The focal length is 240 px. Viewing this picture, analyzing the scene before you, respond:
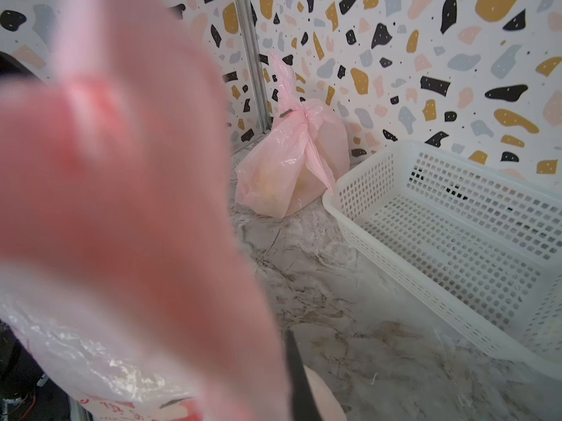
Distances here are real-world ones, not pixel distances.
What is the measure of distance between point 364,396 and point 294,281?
184mm

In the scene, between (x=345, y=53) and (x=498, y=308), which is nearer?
(x=498, y=308)

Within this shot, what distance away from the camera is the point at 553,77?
34.0 cm

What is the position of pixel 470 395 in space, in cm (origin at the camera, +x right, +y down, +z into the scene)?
(24.0, 21.9, 30.1)

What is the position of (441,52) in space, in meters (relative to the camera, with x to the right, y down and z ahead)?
(0.283, -0.260, 0.415)

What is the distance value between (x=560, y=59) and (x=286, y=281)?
50.7 centimetres

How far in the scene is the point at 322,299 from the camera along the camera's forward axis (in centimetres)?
40.8

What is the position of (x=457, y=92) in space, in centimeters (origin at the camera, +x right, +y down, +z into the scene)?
(32.3, -20.1, 42.9)

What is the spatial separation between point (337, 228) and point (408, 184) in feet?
0.611

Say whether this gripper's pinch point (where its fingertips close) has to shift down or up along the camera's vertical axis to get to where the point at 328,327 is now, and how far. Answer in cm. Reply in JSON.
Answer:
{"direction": "down", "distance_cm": 12.4}

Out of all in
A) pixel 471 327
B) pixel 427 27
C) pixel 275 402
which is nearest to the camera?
pixel 275 402

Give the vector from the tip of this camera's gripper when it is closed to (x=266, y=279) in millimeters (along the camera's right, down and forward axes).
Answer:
(-28, 72, 352)

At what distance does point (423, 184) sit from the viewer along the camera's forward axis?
0.499 metres

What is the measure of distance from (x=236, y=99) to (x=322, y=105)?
413 millimetres

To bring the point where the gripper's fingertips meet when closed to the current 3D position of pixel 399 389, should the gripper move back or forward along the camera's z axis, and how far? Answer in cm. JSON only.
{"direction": "forward", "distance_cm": 21.8}

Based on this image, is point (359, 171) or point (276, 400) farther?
point (359, 171)

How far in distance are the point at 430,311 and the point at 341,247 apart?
0.555 feet

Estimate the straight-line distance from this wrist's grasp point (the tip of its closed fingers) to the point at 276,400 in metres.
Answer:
0.033

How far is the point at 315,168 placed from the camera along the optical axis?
0.415 metres

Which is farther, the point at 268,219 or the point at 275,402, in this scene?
the point at 268,219

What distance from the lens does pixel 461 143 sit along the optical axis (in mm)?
468

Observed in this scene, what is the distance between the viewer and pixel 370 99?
21.81 inches

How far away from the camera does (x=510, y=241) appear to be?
1.347 ft

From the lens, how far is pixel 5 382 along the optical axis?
0.343m

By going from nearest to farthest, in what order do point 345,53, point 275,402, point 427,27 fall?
point 275,402, point 427,27, point 345,53

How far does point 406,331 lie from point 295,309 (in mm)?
173

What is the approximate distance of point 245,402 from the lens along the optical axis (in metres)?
0.079
